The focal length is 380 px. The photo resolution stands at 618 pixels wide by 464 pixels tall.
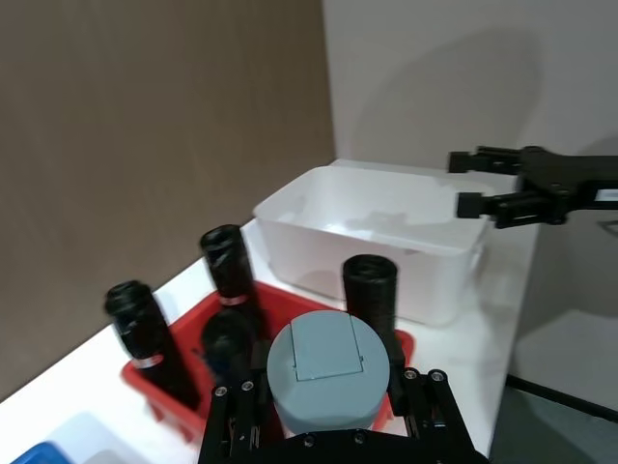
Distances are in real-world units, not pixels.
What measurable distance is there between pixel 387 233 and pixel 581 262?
1.640 ft

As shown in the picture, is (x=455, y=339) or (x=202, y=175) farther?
(x=202, y=175)

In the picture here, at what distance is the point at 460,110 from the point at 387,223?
331 millimetres

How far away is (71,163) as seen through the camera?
0.467m

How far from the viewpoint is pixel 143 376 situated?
358mm

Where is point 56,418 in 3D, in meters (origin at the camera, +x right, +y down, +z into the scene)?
(-0.283, 0.212, 0.419)

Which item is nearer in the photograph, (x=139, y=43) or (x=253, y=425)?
(x=253, y=425)

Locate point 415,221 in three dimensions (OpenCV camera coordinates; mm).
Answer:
(172, -9, 623)

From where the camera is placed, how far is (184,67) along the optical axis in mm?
579

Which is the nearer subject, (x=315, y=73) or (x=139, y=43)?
(x=139, y=43)

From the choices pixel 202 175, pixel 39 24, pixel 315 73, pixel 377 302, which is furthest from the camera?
pixel 315 73

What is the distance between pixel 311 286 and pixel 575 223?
61.3 centimetres

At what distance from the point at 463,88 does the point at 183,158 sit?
0.562m

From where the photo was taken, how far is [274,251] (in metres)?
0.552

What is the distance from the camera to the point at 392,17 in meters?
0.767

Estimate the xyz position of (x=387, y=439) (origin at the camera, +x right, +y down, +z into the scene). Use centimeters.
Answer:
(2.7, 7.4, 13.3)

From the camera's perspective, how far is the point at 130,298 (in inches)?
12.88

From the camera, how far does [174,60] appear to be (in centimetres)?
56.1

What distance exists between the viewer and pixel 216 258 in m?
0.378

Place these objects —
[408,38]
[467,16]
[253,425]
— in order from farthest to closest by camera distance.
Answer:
[408,38], [467,16], [253,425]

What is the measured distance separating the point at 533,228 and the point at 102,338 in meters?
0.704

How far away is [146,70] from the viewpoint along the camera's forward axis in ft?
1.731
